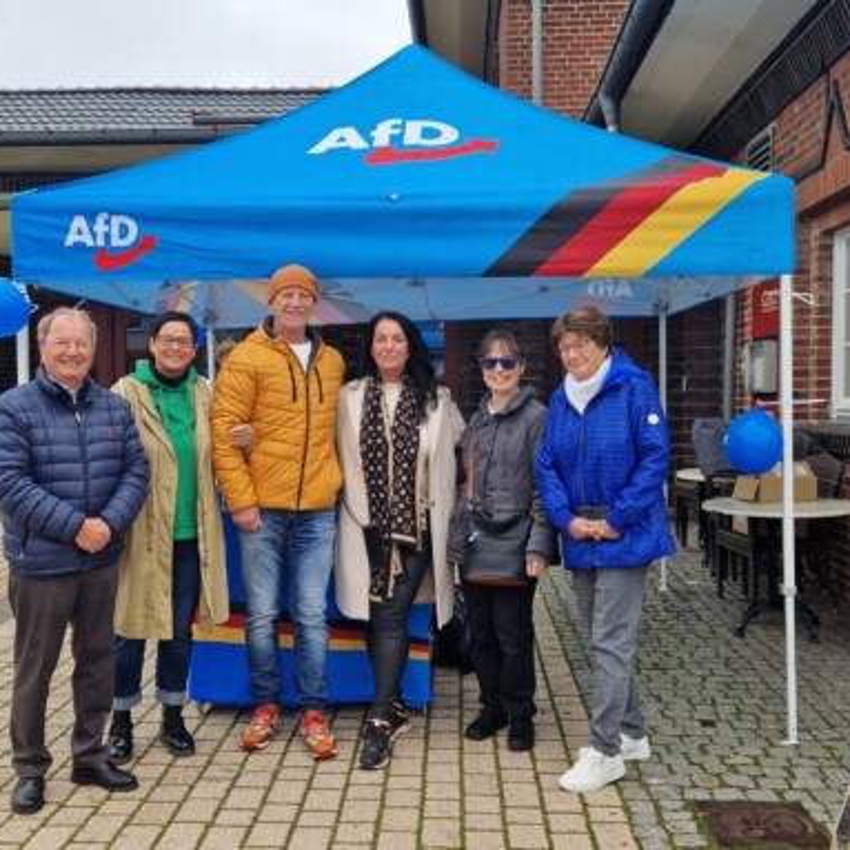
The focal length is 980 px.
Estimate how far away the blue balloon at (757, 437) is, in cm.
416.0
